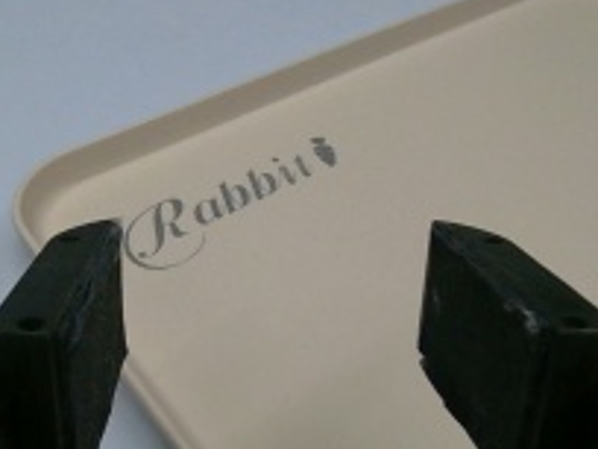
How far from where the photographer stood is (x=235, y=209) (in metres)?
0.24

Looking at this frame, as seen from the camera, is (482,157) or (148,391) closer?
(148,391)

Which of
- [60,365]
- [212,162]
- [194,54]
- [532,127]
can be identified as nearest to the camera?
[60,365]

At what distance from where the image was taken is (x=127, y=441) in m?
0.17

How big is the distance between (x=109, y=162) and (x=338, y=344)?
4.69 inches

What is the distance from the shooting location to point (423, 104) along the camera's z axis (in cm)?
29.9

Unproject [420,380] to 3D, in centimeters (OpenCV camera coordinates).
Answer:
(3.5, 4.5, 18.6)

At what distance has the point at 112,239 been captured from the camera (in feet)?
0.32

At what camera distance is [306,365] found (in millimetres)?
186

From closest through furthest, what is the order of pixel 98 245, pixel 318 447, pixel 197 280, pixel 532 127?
pixel 98 245 → pixel 318 447 → pixel 197 280 → pixel 532 127

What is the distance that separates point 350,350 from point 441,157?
0.11 metres

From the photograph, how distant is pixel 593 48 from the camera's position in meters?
0.35

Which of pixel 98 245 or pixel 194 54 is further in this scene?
pixel 194 54

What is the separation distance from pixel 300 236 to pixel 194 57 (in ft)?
0.45

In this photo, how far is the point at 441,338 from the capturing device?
4.03 inches

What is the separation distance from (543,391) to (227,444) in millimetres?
106

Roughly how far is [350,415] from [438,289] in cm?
8.4

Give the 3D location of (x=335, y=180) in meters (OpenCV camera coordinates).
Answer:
(0.014, -0.017, 0.253)

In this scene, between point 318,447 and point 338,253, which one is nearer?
point 318,447

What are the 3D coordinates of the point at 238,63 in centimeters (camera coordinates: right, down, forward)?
(-3.0, -7.9, 31.9)

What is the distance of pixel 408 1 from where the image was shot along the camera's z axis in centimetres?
38.6

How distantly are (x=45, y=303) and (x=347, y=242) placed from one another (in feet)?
0.52

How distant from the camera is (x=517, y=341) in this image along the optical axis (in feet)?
0.27
